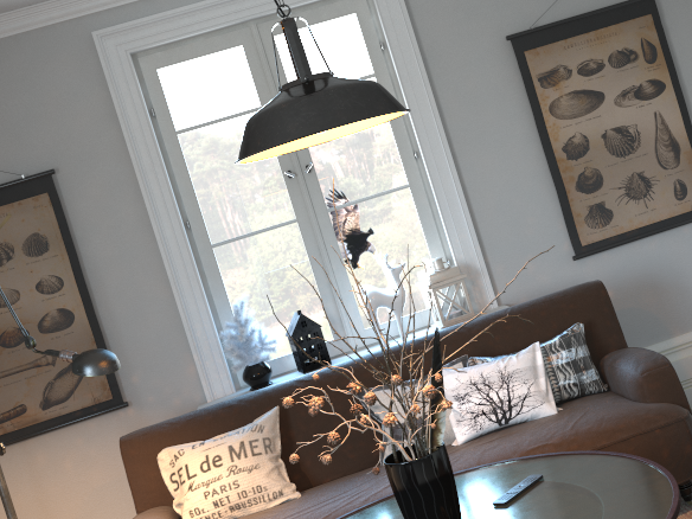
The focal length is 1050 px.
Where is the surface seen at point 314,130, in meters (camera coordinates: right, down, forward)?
(-0.08, -0.32, 2.65)

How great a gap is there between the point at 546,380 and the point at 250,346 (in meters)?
1.42

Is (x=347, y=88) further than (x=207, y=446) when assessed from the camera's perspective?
No

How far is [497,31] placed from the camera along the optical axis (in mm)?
5011

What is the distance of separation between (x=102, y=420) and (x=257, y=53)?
72.6 inches

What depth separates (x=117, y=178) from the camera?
4926 mm

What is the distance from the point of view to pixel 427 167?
5.00 m

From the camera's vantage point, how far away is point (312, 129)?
8.70 ft

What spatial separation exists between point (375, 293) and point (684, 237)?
1586mm

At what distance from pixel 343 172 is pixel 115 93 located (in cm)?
111

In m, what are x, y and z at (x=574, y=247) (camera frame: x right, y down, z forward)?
(1.11, -0.06, 5.05)

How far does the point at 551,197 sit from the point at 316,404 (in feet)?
8.37

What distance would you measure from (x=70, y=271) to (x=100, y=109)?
2.48ft

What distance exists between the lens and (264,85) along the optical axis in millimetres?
4992

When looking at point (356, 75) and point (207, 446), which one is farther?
point (356, 75)

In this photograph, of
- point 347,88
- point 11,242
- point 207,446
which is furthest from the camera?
point 11,242

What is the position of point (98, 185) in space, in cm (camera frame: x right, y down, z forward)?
(-114, -34, 492)

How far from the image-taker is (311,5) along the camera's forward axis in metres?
5.01

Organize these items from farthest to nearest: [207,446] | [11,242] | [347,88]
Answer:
[11,242]
[207,446]
[347,88]

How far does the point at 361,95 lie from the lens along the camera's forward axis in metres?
2.72

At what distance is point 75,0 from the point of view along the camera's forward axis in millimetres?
4828

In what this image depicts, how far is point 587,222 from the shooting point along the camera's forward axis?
5.05 meters

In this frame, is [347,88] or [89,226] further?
[89,226]
